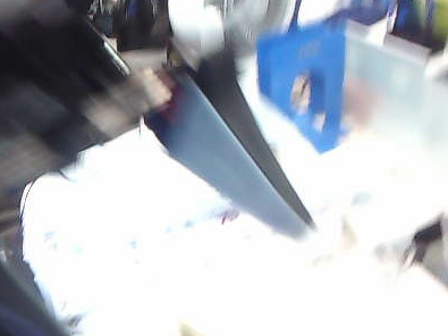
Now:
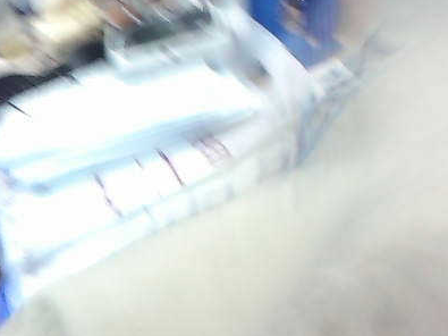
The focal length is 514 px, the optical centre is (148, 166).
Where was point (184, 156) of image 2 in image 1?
[207, 231]
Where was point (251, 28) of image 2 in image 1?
[266, 114]
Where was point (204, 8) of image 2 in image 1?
hidden
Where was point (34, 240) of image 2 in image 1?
[75, 301]
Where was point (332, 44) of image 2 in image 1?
[337, 128]
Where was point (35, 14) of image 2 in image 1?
hidden
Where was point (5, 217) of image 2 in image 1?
[48, 278]
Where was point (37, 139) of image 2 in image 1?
[78, 208]
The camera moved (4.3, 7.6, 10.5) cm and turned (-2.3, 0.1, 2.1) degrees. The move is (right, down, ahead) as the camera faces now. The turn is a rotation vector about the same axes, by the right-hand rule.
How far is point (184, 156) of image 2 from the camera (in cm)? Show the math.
Match in image 1: (207, 231)
Lens distortion: small
With the camera's turn undone = (207, 231) rotated by (2.3, -0.1, -2.1) degrees = (208, 208)
Parallax in y = 208 - 156 = 52 px
Pixels from centre = 208 - 166 = 42 px
Depth = (focal length * move down - pixels from centre * move ahead) / parallax = (514 * 7.6 - 42 * 10.5) / 52 = (3906.4 - 441) / 52 = 3465.4 / 52 = 66.6 cm
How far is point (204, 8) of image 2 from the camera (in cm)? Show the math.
Match in image 1: hidden, so can't triangulate
Depth ~ 78.4 cm
